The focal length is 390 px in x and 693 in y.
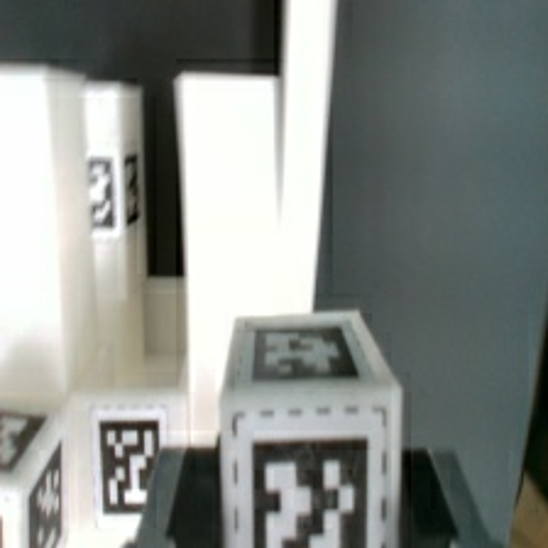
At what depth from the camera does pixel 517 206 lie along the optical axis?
0.771ft

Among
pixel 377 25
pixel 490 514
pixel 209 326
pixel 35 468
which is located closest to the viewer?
pixel 35 468

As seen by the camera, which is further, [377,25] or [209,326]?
[377,25]

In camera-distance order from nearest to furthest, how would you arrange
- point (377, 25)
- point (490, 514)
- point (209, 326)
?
point (209, 326) → point (377, 25) → point (490, 514)

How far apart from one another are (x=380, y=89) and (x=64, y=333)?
17.4cm

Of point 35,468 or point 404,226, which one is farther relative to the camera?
point 404,226

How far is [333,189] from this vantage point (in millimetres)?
225

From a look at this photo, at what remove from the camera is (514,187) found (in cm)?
23.4

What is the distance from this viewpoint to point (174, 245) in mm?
222

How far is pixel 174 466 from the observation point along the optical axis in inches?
2.92

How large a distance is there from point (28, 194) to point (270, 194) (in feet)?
0.243

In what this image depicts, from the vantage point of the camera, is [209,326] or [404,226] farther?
[404,226]

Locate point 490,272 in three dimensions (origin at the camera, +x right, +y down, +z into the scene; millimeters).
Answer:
(131, 1, 238)

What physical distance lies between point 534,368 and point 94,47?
0.933 ft

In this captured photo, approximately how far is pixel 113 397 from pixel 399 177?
0.555ft

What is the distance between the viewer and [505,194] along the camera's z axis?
0.766 feet

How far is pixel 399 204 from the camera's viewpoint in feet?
0.752

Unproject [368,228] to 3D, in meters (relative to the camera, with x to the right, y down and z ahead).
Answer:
(0.054, -0.014, 0.229)

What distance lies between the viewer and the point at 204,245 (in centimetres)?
12.6

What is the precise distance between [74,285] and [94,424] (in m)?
0.028

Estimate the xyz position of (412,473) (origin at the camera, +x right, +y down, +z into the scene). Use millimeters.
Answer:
(26, 23, 76)

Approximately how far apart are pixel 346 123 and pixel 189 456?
6.70 inches

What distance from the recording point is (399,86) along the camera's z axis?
0.222 metres
